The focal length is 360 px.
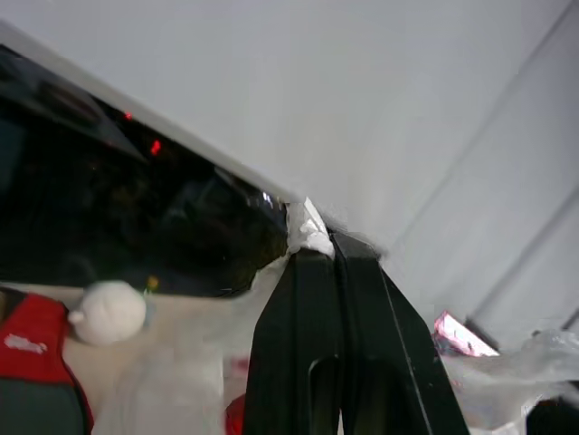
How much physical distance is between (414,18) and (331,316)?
37.75 inches

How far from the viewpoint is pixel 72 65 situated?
524 mm

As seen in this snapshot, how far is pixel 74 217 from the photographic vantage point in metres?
0.831

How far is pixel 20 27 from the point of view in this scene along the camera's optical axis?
0.476m

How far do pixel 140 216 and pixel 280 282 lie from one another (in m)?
0.859

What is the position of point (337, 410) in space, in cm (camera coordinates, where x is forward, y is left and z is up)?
(6.3, -0.9, -3.4)

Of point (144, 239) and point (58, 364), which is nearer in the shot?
point (58, 364)

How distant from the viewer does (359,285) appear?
0.071 metres

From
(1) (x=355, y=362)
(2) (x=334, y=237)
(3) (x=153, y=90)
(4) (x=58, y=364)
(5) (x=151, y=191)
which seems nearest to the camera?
(1) (x=355, y=362)

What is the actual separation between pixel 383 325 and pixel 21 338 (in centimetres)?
43.3

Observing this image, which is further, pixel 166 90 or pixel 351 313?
pixel 166 90

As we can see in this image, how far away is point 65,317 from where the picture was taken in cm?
42.9

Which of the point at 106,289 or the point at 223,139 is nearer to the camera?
the point at 106,289

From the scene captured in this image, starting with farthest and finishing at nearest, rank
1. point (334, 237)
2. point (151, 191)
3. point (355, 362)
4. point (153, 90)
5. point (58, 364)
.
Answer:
1. point (151, 191)
2. point (153, 90)
3. point (58, 364)
4. point (334, 237)
5. point (355, 362)

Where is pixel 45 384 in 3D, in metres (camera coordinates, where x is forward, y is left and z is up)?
(0.341, 0.235, -0.162)

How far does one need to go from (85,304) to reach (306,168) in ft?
2.065

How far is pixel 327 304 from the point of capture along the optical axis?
6.7 centimetres

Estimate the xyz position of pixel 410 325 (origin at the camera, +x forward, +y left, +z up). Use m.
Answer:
(0.064, -0.022, -0.020)

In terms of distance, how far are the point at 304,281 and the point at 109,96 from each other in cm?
64.6

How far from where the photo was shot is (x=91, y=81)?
561 mm

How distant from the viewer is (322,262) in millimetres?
79

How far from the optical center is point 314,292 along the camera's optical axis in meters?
0.070

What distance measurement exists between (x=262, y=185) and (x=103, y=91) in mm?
412
